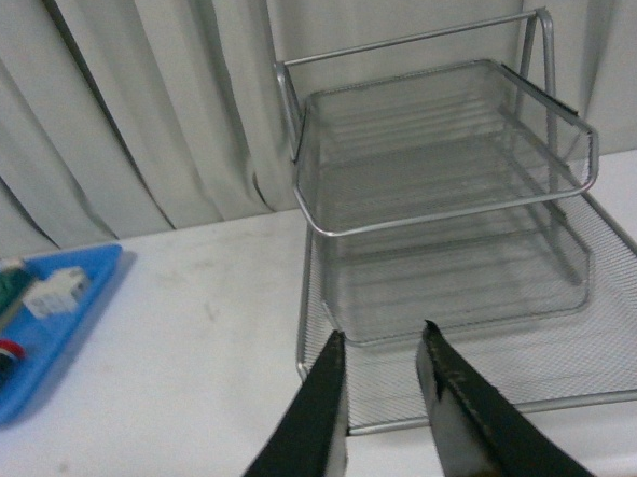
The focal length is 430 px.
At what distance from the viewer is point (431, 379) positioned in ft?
0.284

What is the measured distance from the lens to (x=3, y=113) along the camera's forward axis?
0.656 metres

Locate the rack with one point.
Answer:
[447,193]

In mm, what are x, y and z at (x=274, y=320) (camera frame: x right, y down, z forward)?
(-55, 102, 536)

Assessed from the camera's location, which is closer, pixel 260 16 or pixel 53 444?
pixel 53 444

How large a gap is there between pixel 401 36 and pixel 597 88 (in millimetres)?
283

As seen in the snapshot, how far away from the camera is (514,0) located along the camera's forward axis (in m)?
0.560

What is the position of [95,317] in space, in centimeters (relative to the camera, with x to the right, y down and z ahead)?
(-32.1, 11.3, 62.1)

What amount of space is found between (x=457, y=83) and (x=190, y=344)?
520mm

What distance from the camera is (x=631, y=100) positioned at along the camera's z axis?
607mm

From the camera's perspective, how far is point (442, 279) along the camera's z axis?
523 mm

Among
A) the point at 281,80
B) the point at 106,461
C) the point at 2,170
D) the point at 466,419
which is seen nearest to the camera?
the point at 466,419

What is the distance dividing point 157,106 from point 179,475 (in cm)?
48.6

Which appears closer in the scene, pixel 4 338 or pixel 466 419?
pixel 466 419

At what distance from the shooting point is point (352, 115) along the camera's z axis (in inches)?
25.92

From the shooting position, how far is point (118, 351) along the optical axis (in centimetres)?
55.1

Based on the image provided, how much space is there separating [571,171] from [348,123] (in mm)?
361

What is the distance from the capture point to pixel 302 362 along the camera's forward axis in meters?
0.302
